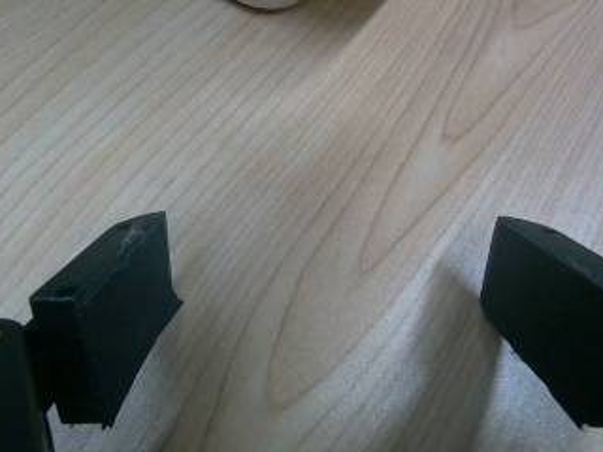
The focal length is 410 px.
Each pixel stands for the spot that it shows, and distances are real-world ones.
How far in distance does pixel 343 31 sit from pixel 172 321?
110mm

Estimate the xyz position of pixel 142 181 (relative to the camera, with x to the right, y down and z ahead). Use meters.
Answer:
(-0.045, -0.013, 0.114)

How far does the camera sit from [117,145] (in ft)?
0.390

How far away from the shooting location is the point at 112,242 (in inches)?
3.01

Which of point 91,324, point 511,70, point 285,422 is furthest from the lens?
point 511,70

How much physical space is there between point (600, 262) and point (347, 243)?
5.5 centimetres

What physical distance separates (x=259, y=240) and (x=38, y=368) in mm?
58

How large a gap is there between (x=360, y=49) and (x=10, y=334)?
126mm

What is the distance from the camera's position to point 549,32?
0.144 meters

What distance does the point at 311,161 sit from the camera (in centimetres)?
11.9

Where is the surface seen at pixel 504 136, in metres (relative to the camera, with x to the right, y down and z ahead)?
(0.061, -0.027, 0.125)

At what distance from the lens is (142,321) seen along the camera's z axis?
78mm

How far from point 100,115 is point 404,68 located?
0.320 ft

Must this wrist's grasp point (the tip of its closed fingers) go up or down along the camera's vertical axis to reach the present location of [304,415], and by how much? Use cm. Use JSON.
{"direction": "down", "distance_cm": 3.5}

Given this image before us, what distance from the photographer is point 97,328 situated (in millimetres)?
63

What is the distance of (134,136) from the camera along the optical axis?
0.395 feet

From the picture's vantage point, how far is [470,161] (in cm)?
12.1

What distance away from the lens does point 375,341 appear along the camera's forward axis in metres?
0.099

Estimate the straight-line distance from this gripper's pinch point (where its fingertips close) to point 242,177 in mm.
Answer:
32

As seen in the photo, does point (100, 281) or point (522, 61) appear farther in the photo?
point (522, 61)

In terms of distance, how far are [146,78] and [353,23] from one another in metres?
0.073

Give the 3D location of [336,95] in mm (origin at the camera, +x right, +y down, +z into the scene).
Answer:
(11, -41, 129)

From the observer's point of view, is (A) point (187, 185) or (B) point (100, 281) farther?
(A) point (187, 185)

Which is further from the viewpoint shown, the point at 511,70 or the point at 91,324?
the point at 511,70

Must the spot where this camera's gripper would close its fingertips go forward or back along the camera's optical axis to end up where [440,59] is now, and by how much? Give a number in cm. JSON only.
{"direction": "forward", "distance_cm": 2.3}

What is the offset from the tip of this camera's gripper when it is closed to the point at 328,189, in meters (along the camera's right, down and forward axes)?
(0.001, -0.018, 0.001)

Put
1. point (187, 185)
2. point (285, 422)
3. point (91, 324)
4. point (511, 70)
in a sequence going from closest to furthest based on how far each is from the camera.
point (91, 324)
point (285, 422)
point (187, 185)
point (511, 70)
